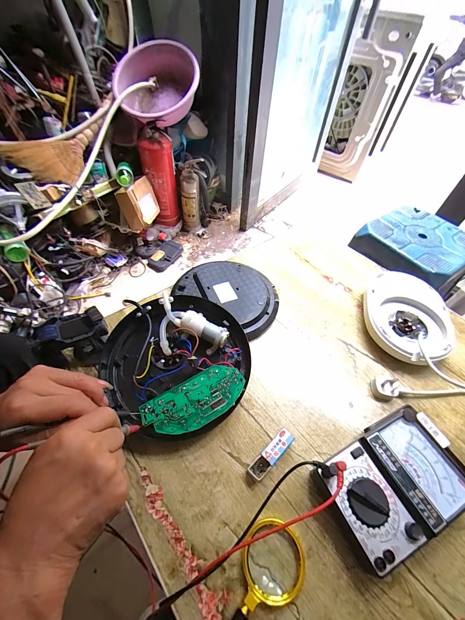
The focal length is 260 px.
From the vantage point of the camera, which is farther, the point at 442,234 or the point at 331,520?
the point at 442,234

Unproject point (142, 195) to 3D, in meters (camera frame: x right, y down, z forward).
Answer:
(-0.389, -0.497, 1.121)

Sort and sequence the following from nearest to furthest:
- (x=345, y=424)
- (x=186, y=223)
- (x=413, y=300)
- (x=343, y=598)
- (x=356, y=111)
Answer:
(x=343, y=598), (x=345, y=424), (x=413, y=300), (x=186, y=223), (x=356, y=111)

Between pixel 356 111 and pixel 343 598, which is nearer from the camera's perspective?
pixel 343 598

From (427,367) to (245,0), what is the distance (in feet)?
4.237

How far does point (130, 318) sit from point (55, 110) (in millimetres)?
1130

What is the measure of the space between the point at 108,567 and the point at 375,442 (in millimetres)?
702

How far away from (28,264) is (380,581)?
1252 mm

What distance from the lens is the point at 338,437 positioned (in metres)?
0.375

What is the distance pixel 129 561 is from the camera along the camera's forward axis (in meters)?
0.622

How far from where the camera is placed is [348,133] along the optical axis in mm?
1822

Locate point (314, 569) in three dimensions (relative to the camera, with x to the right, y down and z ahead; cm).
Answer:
(9.2, 29.0, 28.8)

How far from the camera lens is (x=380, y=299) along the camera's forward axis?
51.3cm

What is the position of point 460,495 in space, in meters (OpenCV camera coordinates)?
(0.270, 0.220, 0.306)

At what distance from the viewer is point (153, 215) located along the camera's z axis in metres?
1.171

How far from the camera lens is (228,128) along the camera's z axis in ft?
4.411

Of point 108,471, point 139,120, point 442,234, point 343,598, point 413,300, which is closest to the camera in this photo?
point 108,471

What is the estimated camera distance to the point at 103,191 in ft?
3.548

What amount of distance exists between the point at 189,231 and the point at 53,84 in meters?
0.751

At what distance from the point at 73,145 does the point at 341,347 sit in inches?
47.93

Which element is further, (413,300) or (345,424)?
(413,300)

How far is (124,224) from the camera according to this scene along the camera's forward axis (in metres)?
1.136

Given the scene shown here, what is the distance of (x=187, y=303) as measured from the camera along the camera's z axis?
1.450 feet
